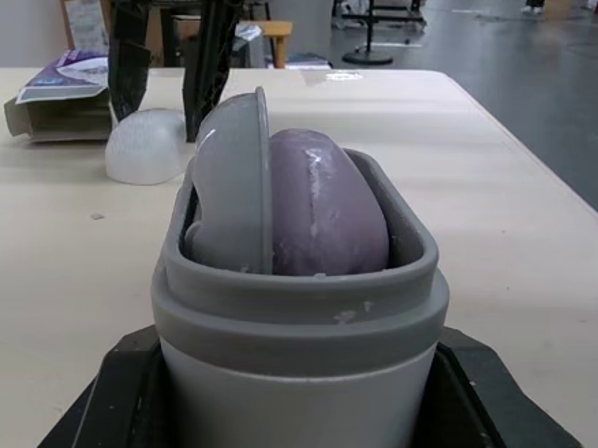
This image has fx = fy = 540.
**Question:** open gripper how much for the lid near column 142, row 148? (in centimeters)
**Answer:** Approx. 4.5 centimeters.

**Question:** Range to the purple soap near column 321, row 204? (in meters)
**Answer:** Approx. 0.073 meters.

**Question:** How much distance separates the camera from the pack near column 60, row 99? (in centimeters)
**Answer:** Approx. 33.3 centimeters.

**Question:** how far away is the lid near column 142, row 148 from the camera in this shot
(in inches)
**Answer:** Approx. 11.9 inches.

